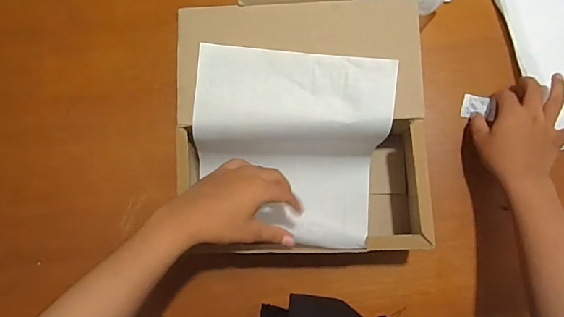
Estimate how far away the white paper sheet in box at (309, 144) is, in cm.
49.1
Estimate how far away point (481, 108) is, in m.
0.54
